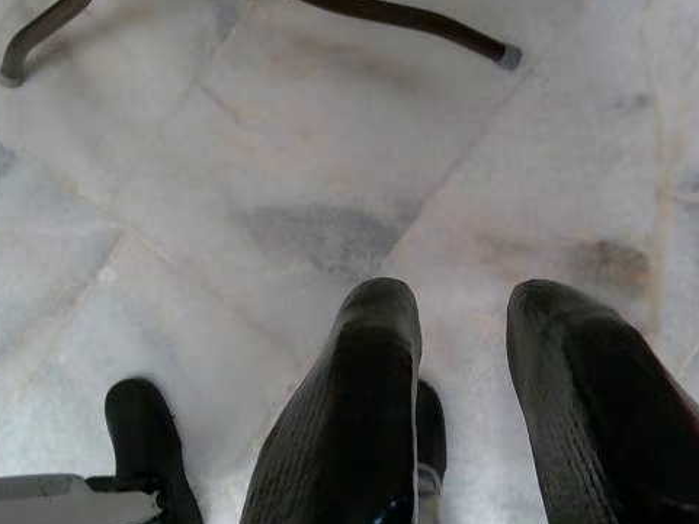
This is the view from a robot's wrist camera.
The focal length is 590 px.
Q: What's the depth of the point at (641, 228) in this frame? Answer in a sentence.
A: Its depth is about 63.3 centimeters.
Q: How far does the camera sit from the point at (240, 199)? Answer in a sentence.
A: I'd estimate 70.2 centimeters.
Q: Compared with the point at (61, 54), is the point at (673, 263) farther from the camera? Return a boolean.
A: false
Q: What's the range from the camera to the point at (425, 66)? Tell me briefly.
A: 68.4 centimeters or so.
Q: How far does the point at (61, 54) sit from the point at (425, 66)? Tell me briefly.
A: ~46.5 centimeters
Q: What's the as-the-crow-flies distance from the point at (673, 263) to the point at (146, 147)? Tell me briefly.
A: Close to 62.9 centimeters.
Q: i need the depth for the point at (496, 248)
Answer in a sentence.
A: Its depth is about 65.2 centimeters.
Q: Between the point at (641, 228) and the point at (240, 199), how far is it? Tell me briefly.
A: Looks like 45.8 centimeters.
